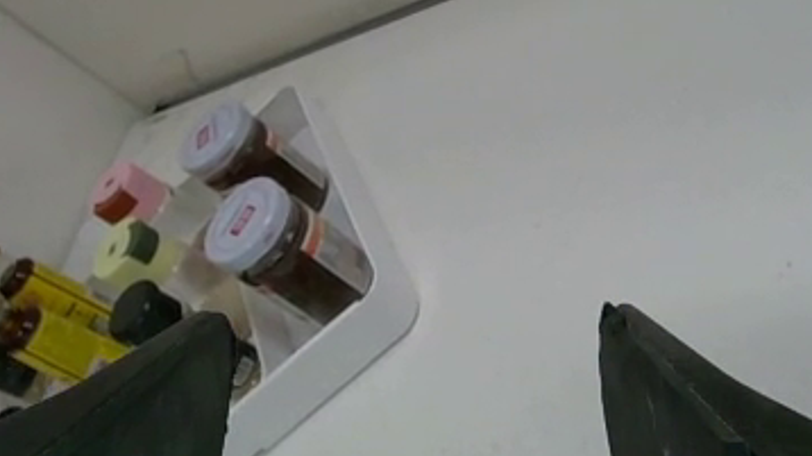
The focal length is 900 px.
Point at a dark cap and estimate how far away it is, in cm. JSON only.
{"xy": [141, 311], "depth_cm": 52.5}
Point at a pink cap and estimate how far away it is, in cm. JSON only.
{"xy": [128, 193], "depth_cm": 62.9}
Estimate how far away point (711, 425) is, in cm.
9.2
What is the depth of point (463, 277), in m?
0.538
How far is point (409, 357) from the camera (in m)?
0.530
